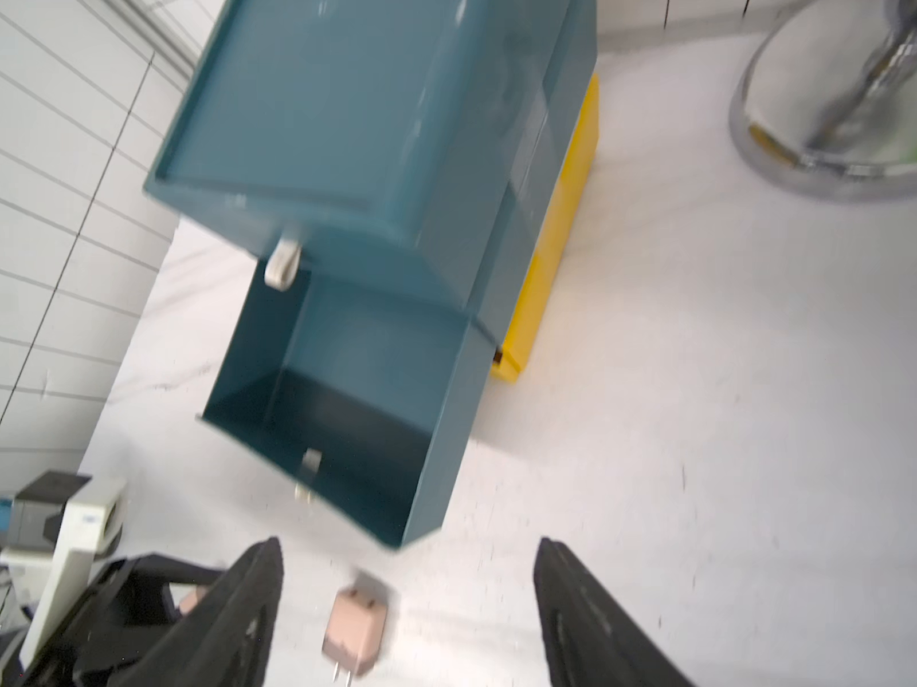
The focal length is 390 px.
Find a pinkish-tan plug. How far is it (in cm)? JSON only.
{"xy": [359, 614], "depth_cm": 30.8}
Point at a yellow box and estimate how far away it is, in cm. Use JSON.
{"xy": [511, 359], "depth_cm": 28.0}
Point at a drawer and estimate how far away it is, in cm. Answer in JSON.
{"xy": [355, 370], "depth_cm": 29.2}
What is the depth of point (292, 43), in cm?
19.5
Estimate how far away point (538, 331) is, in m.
0.326
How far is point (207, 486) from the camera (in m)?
0.455
